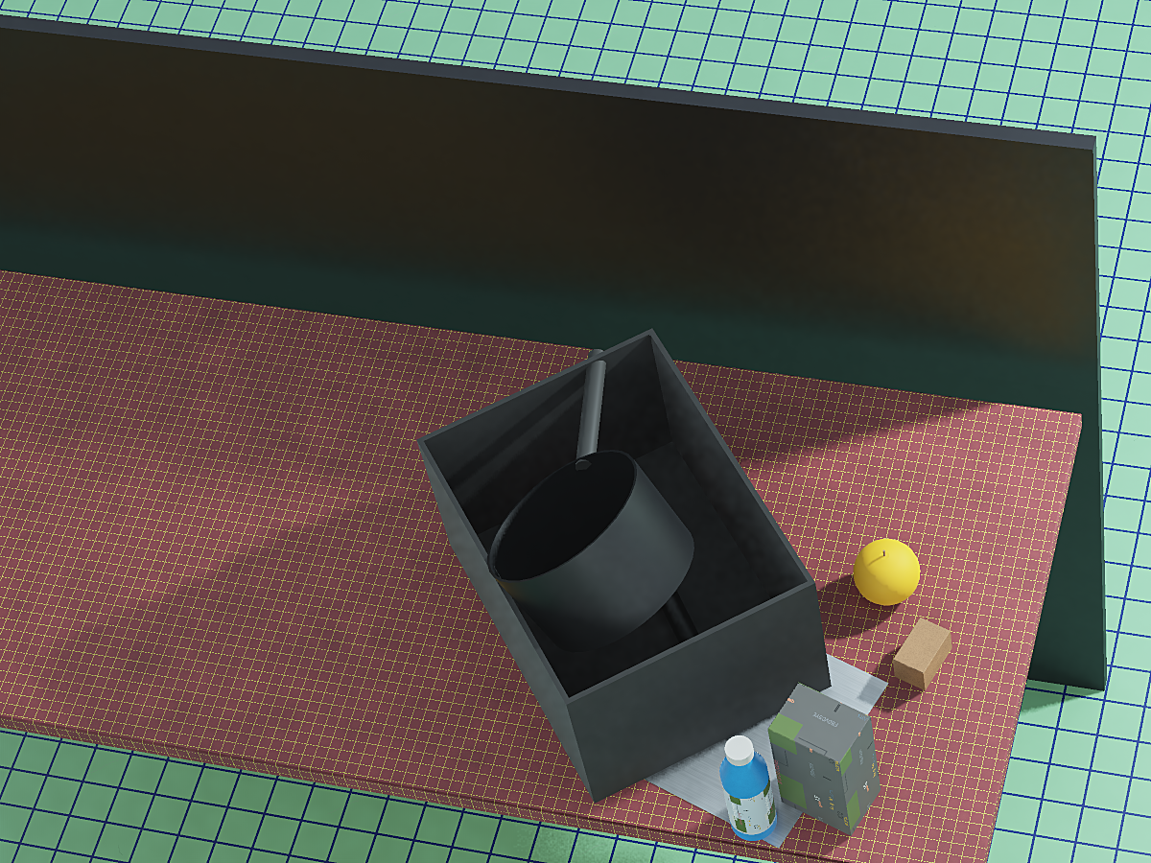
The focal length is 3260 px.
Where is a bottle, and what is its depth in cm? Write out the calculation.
Position in the image: (747, 790)
Edges: (724, 793), (769, 783)
Apparent size = √((769 - 724)² + (793 - 783)²) = 46 px
Real size ≈ 4.9 cm
Depth = focal length · real size / apparent size = 3260 · 4.9 / 46 = 347.3 cm
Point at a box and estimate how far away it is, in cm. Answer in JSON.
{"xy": [825, 758], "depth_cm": 344.9}
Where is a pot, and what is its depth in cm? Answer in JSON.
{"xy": [608, 567], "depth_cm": 347.4}
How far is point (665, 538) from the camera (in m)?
3.516
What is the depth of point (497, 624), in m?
3.766
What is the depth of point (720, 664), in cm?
354.0
